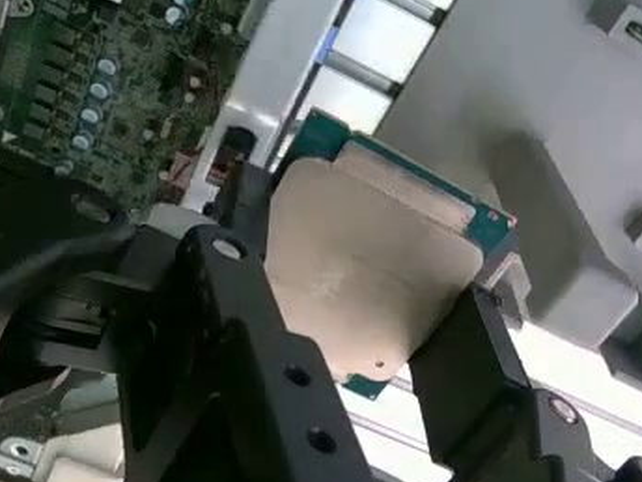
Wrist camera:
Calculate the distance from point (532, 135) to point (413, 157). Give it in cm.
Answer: roughly 6 cm
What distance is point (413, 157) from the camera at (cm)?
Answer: roughly 39 cm
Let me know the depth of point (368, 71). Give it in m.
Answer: roughly 0.37 m
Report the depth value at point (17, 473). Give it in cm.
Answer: roughly 27 cm
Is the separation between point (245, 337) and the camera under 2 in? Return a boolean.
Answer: false
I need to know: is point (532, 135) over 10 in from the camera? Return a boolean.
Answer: true
